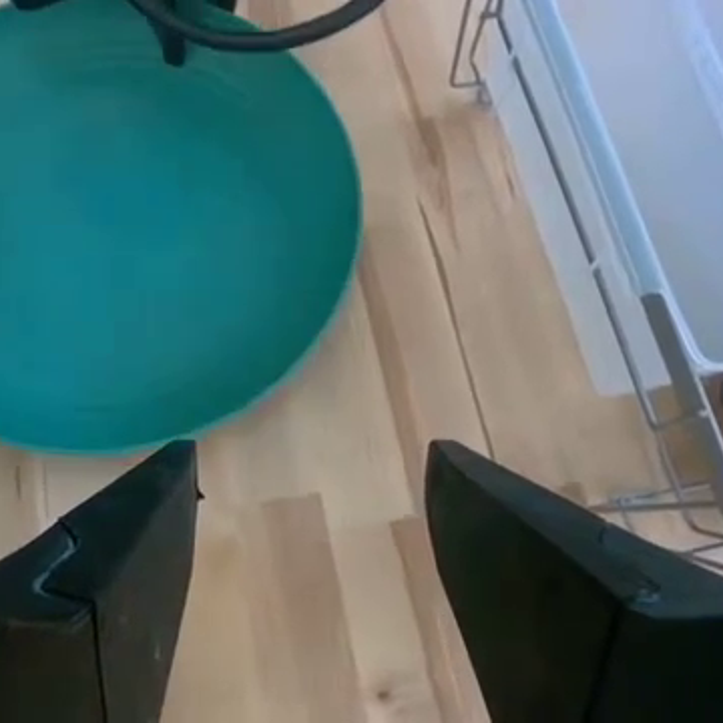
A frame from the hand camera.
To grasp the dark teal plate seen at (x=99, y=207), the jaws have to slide left.
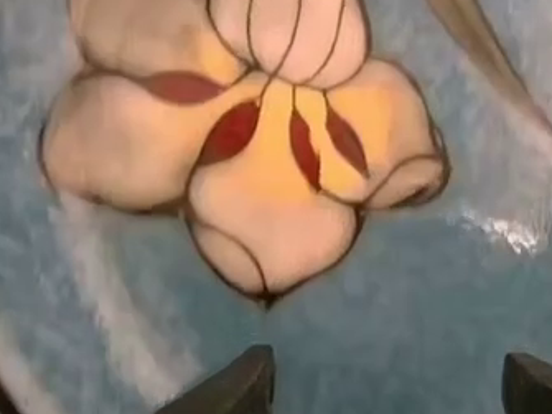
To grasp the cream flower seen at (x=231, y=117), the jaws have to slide left.
